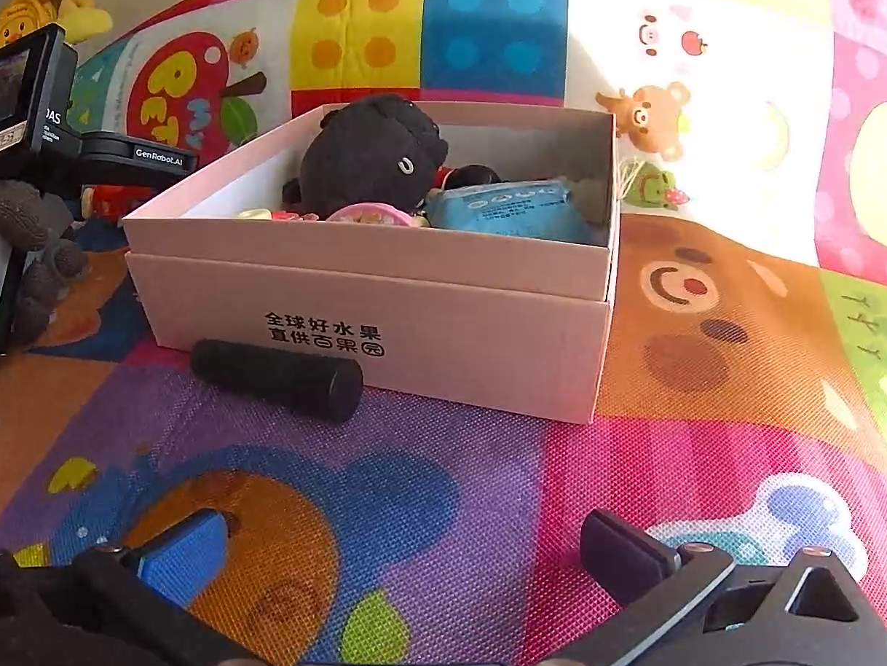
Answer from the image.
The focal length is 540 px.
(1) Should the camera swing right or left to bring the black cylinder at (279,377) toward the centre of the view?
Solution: Left
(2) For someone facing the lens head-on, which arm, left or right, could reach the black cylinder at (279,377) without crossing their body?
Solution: Right
